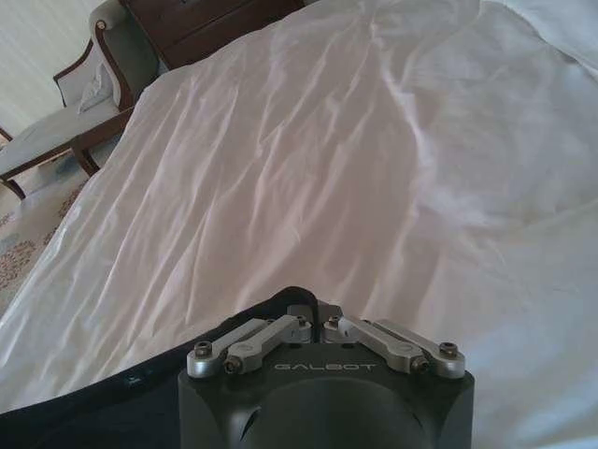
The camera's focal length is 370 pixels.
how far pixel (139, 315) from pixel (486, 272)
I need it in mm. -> 477
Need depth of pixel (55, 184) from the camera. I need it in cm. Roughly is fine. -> 312
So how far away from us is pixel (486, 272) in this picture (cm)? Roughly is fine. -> 36
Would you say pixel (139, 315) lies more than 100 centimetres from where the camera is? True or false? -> False
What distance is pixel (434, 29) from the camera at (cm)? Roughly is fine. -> 75
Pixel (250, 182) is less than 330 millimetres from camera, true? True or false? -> False
